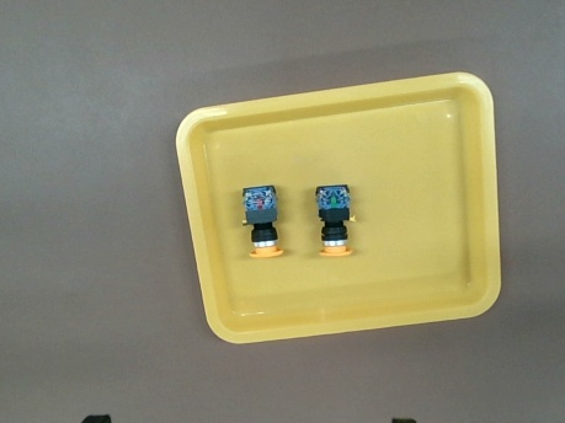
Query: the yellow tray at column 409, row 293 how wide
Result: About 33.5 cm
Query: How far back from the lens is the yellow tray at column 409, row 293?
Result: About 56.0 cm
